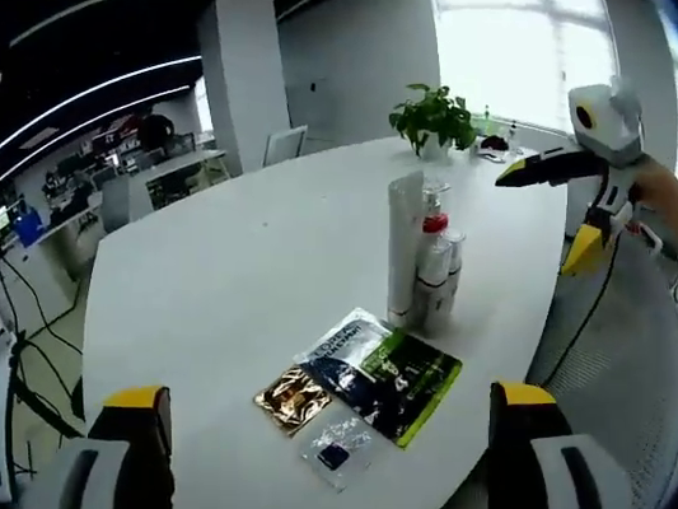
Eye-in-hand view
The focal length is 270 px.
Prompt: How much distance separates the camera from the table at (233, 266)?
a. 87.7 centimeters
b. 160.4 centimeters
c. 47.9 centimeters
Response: c

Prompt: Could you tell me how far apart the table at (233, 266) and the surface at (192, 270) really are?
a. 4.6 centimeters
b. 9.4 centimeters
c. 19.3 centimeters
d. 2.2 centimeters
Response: b

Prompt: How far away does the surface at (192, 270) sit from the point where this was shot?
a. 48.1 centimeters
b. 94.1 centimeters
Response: a

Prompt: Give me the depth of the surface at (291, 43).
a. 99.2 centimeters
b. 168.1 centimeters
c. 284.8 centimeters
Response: c

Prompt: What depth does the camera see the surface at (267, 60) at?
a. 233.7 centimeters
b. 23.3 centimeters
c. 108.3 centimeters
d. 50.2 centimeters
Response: a

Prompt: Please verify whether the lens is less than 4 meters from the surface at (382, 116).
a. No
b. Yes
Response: b

